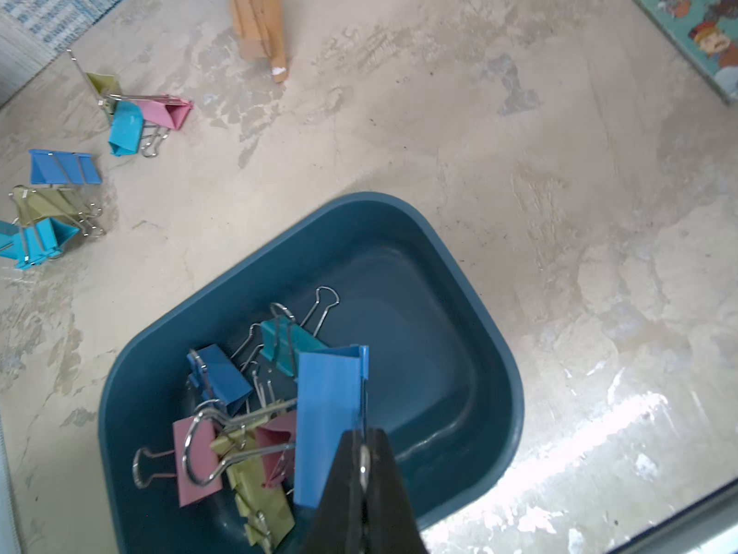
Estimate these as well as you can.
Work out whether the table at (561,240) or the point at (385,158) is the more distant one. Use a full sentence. Of the table at (561,240) and the point at (385,158), the camera is farther from the point at (385,158).
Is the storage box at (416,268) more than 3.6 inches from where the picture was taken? yes
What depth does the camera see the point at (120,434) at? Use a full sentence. The distance between the lens and the point at (120,434) is 7.9 inches.
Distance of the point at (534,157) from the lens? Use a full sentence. The range from the camera to the point at (534,157) is 8.7 inches.
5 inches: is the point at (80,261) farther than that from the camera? yes
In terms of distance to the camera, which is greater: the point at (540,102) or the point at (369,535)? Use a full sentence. Between the point at (540,102) and the point at (369,535), the object deeper in the scene is the point at (540,102).
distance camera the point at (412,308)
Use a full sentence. In camera coordinates, the point at (412,308) has a depth of 8.7 inches.
